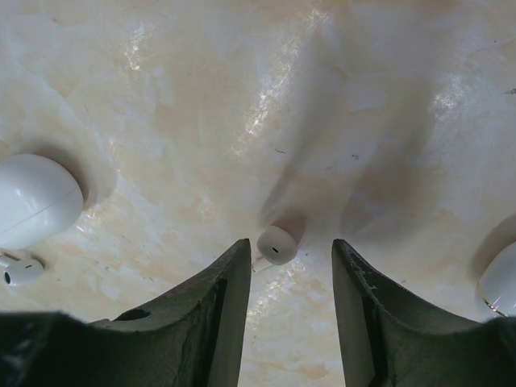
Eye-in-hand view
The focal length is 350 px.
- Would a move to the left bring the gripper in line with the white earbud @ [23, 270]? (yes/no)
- yes
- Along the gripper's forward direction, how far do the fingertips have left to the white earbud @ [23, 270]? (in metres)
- ~0.018 metres
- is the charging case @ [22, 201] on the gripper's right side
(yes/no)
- no
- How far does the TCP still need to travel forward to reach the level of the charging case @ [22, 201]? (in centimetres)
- ~1.5 centimetres
